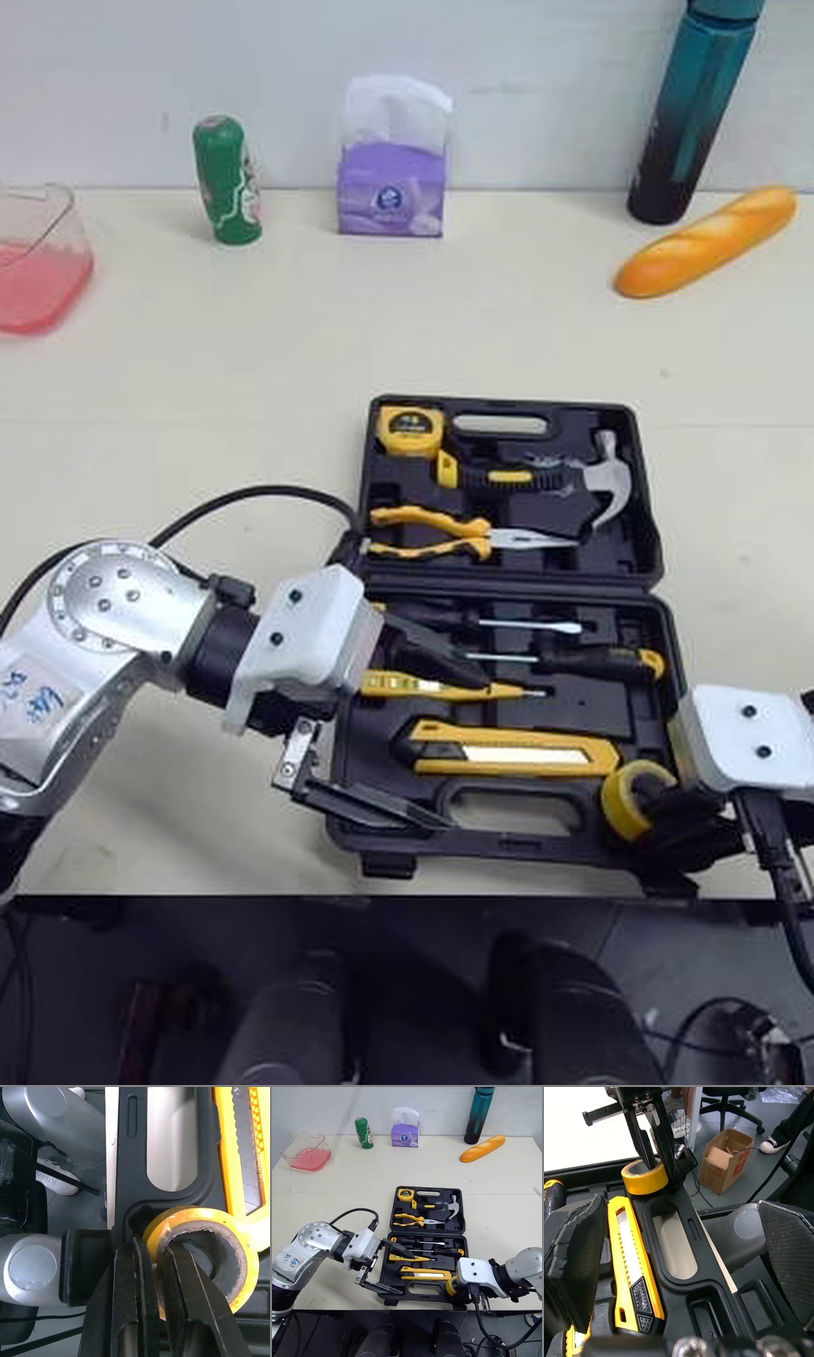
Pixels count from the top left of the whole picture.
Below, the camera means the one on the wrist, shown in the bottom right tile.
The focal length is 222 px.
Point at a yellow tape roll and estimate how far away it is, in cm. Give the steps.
Position in the image: (645, 1179)
Edge pixels: (624, 1183), (664, 1170)
Apparent size = √((664 − 624)² + (1183 − 1170)²) = 42 px
Actual size ≈ 4.3 cm
Distance = focal length × actual size / apparent size = 222 × 4.3 / 42 = 22.7 cm
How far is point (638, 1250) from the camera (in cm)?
19.5
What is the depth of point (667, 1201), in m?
0.229
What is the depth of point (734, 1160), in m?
1.164
